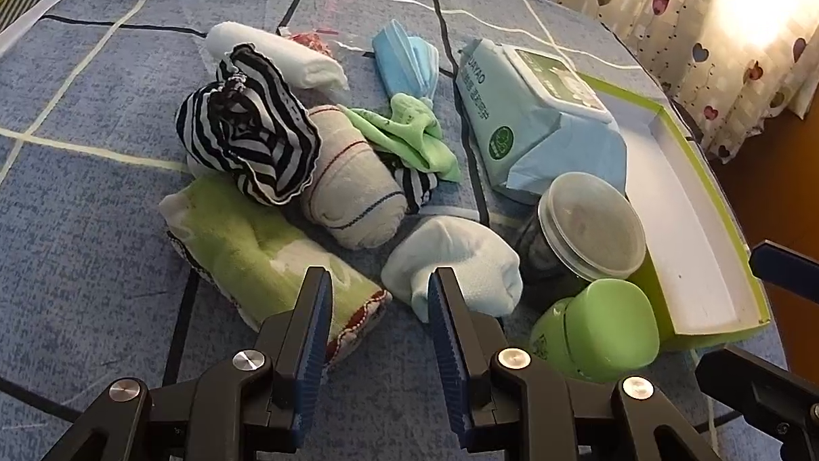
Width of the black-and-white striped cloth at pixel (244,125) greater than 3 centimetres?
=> Yes.
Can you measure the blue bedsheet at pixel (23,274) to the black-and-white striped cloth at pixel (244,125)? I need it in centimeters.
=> 15.4 centimetres.
